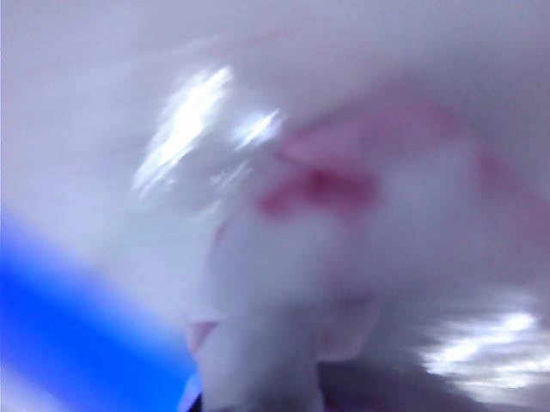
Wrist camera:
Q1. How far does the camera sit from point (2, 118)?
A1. 0.103 m

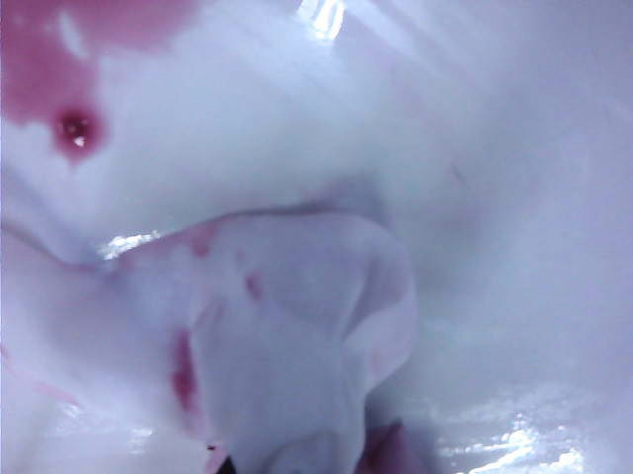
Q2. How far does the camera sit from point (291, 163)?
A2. 0.102 m

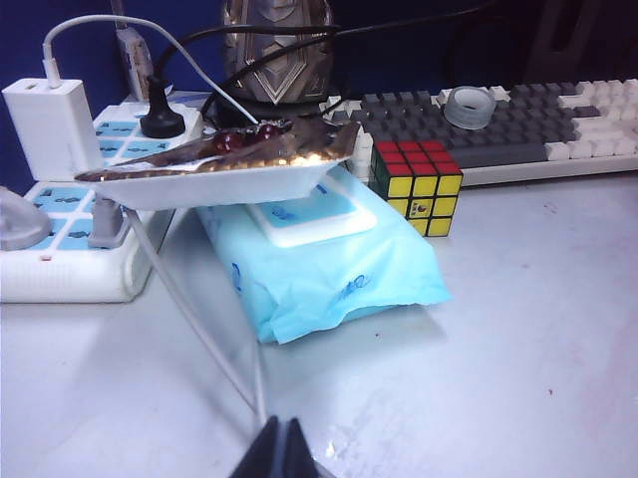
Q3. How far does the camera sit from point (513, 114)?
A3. 0.441 m

